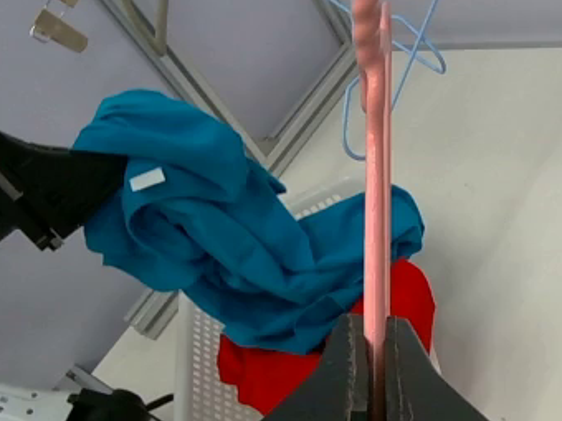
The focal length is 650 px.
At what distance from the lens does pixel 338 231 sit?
0.626 meters

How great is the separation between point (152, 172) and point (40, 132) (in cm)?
42.3

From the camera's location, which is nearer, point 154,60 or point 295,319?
point 295,319

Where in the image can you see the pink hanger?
(374, 203)

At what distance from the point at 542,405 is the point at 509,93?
1.556 ft

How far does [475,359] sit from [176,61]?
560mm

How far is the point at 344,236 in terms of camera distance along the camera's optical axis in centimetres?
62.1

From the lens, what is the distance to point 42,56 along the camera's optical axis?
863 millimetres

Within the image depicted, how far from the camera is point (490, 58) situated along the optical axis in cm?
95.0

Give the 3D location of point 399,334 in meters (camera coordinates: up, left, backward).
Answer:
(-0.024, -0.023, -0.122)

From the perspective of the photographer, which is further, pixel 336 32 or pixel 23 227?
pixel 336 32

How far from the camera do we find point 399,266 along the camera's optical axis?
1.837ft

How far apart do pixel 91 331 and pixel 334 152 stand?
441mm

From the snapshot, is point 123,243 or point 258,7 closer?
point 123,243

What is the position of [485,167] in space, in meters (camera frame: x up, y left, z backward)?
(0.055, -0.259, -0.799)

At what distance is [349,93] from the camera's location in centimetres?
109.6

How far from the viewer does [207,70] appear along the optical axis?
3.368 ft

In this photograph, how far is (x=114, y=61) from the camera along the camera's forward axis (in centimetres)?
92.0
